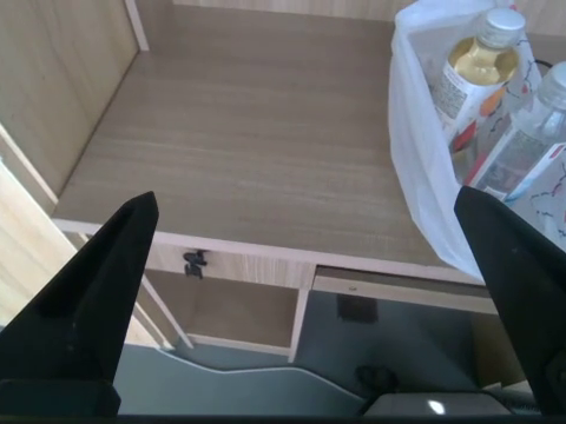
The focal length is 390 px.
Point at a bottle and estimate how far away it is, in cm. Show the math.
Position in the image: (519, 147)
Opposite edges: (514, 111), (559, 152)
Apparent size = sqrt((559 - 514)**2 + (152 - 111)**2) = 61 px
Physical size ~ 5.2 cm
Distance from the camera = focal length * physical size / apparent size = 390 * 5.2 / 61 = 33.2 cm
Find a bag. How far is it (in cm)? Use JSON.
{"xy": [435, 22], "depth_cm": 48.1}
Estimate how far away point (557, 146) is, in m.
0.330
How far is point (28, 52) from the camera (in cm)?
39.5
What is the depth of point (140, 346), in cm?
107.7
